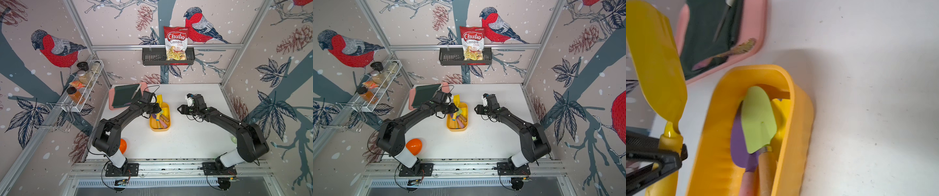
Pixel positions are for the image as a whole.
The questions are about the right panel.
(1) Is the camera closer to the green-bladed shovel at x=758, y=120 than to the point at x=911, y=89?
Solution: No.
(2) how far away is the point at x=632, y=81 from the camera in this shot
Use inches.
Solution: About 24.5in.
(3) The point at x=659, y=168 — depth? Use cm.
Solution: About 15.8cm.
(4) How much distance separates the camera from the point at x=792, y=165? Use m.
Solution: About 0.194m.
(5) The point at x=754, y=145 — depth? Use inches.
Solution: About 10.1in.
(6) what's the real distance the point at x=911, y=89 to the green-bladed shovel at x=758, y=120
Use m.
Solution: About 0.199m.
